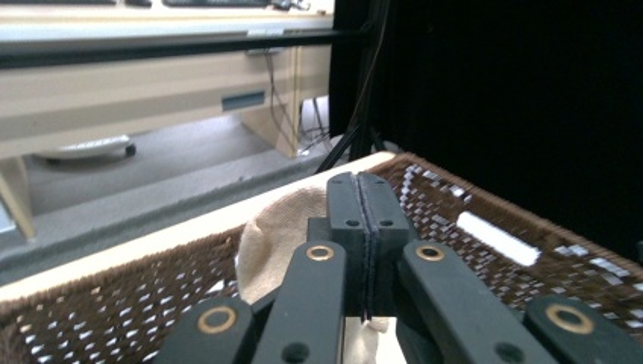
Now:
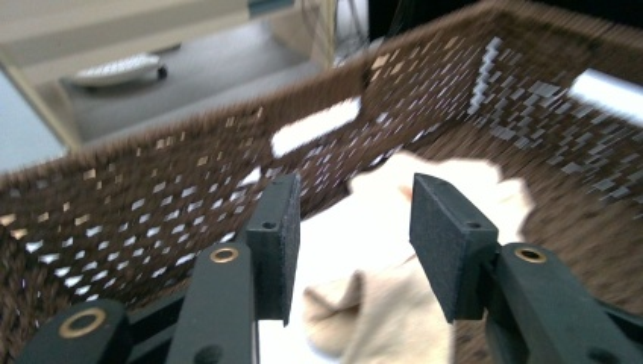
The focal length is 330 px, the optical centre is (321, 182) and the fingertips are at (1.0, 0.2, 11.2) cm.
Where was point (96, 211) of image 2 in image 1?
[91, 319]
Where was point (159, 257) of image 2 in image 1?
[132, 353]
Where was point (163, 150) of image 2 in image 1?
[153, 270]
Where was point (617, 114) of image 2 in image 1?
[485, 244]
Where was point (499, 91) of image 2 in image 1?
[413, 216]
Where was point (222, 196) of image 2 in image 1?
[191, 302]
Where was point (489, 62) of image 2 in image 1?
[404, 195]
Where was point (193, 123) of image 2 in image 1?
[179, 250]
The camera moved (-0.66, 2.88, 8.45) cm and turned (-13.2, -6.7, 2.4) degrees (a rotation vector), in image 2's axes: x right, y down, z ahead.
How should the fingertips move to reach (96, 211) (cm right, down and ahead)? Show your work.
Same point in image 1: (91, 319)
Lens distortion: small
With the camera's turn undone = (91, 319) rotated by (13.2, 6.7, -2.4) degrees = (160, 238)
Disparity in x = 160 - 96 = 64 px
Pixels from centre = 160 - 321 = -161 px
Depth = (focal length * move right - pixels from centre * move ahead) / disparity = (330 * (-0.66) - (-161) * 8.45) / 64 = (-217.8 - (-1360.45)) / 64 = 1142.65 / 64 = 17.9 cm
Right of the camera ≈ -12.4 cm
Down from the camera ≈ 1.6 cm
From the fingertips = (right, down, depth) - fingertips = (-12.4, 1.6, 17.9) - (1.0, 0.2, 11.2) = (-13.4, 1.4, 6.7) cm
Is that point where the fingertips would close? no
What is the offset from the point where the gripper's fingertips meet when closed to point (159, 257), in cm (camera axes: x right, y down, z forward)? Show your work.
Same point in image 1: (132, 353)
Lens distortion: small
With the camera's turn undone = (132, 353) rotated by (13.2, 6.7, -2.4) degrees = (198, 265)
Disparity in x = 198 - 159 = 39 px
Pixels from centre = 198 - 321 = -123 px
Depth = (focal length * move right - pixels from centre * move ahead) / disparity = (330 * (-0.66) - (-123) * 8.45) / 39 = (-217.8 - (-1039.35)) / 39 = 821.55 / 39 = 21.1 cm
Right of the camera = (x - centre x) * depth / focal length = (159 - 321) * 21.1 / 330 = -10.4 cm
Down from the camera = (y - centre y) * depth / focal length = (257 - 182) * 21.1 / 330 = 4.8 cm
From the fingertips = (right, down, depth) - fingertips = (-10.4, 4.8, 21.1) - (1.0, 0.2, 11.2) = (-11.4, 4.6, 9.9) cm
Is that point where the fingertips would close? no
